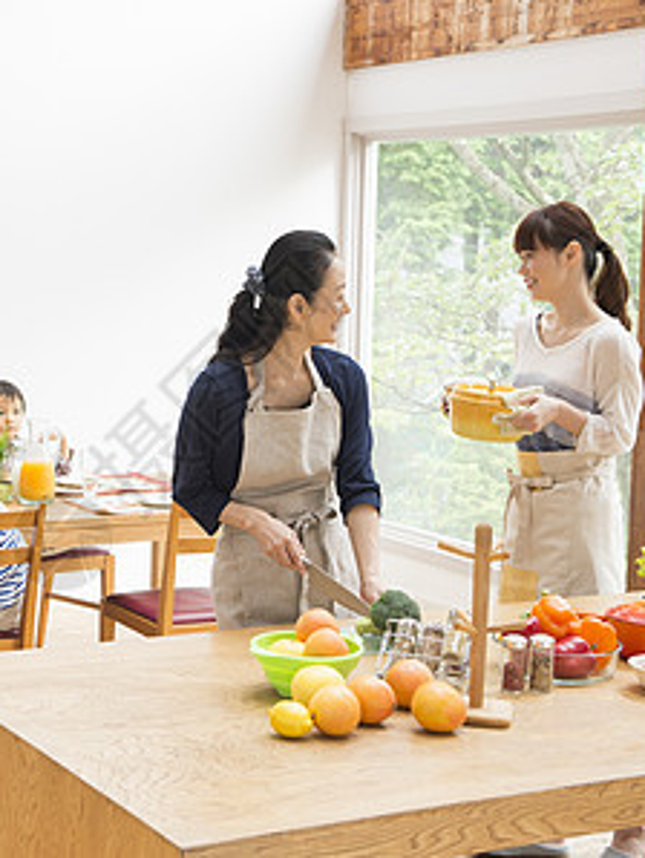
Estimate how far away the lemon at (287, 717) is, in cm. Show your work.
Endpoints: (268, 720), (312, 720)
Actual span ≈ 6.6 cm
Apparent span = 312 - 268 = 44 px
Focal length ≈ 1500 px
Depth = focal length · actual span / apparent span = 1500 · 6.6 / 44 = 225.0 cm
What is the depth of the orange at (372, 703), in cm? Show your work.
Endpoints: (365, 674), (382, 725)
Actual span ≈ 8.2 cm
Apparent span = √((382 - 365)² + (725 - 674)²) = 54 px
Depth = focal length · actual span / apparent span = 1500 · 8.2 / 54 = 227.8 cm
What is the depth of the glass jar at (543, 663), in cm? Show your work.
Endpoints: (542, 633), (542, 693)
Actual span ≈ 10.0 cm
Apparent span = 693 - 633 = 60 px
Depth = focal length · actual span / apparent span = 1500 · 10.0 / 60 = 250.0 cm
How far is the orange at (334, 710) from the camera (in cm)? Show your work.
Endpoints: (334, 684), (334, 738)
Actual span ≈ 8.0 cm
Apparent span = 738 - 684 = 54 px
Depth = focal length · actual span / apparent span = 1500 · 8.0 / 54 = 222.2 cm
